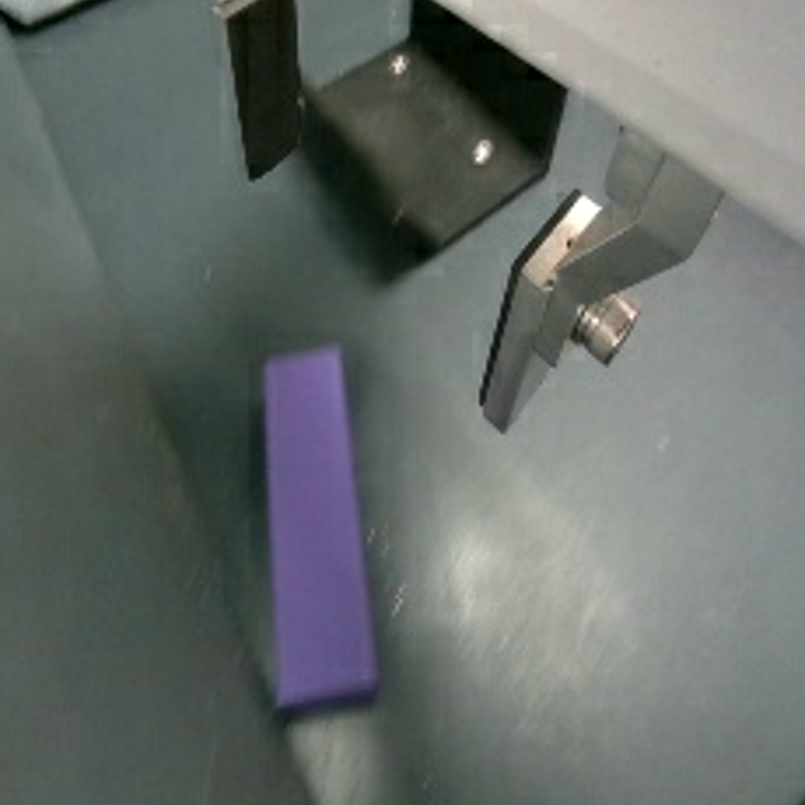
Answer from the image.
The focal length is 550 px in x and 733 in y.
gripper opening for the smooth purple rectangular block at pixel (320, 600):
3.1 cm
the smooth purple rectangular block at pixel (320, 600) range from camera:
18.5 cm
